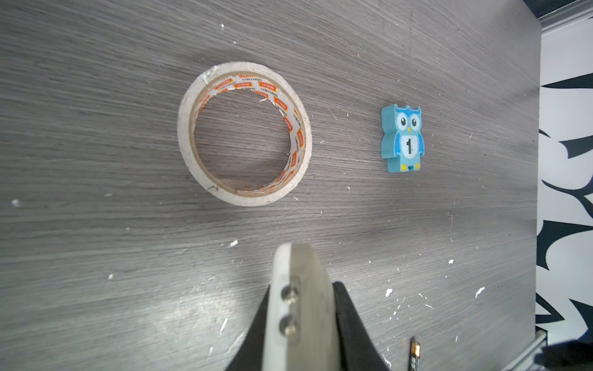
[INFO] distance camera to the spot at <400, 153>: 22.7 cm.
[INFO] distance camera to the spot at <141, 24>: 13.3 cm.
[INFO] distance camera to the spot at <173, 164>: 14.1 cm.
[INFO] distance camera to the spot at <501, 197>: 39.7 cm.
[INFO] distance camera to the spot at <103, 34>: 12.4 cm.
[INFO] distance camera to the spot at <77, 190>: 11.9 cm.
